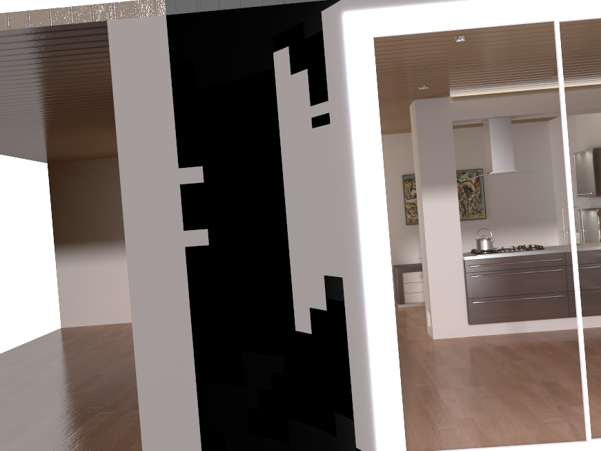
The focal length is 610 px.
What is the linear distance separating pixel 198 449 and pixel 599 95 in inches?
227

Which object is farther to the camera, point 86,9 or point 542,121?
point 542,121

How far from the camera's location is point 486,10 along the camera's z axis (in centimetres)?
342

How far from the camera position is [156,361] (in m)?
3.53

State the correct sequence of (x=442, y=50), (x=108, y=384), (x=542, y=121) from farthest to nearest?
(x=542, y=121) → (x=108, y=384) → (x=442, y=50)

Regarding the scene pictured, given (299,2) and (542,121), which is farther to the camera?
(542,121)

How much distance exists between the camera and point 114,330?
9355 mm

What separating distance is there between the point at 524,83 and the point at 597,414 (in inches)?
141

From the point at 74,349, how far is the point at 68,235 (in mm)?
2612

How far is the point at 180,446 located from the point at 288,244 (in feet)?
4.33

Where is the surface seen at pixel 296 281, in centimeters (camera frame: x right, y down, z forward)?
(-2, 32, 348)

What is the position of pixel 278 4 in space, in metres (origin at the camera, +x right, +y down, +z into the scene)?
(-0.13, -1.25, 3.46)

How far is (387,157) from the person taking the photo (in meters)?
9.79

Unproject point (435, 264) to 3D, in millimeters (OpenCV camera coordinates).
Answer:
(1513, 434, 6873)

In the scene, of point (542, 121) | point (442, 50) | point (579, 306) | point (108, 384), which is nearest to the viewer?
point (579, 306)

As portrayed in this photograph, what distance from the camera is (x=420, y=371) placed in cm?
557

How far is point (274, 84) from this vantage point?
3.47 meters

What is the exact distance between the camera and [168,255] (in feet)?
11.5

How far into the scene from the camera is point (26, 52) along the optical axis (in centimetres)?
398

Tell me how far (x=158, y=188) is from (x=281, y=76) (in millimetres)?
953

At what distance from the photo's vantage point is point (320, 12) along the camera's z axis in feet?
11.3

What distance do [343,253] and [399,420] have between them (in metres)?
1.01

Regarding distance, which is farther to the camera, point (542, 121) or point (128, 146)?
point (542, 121)
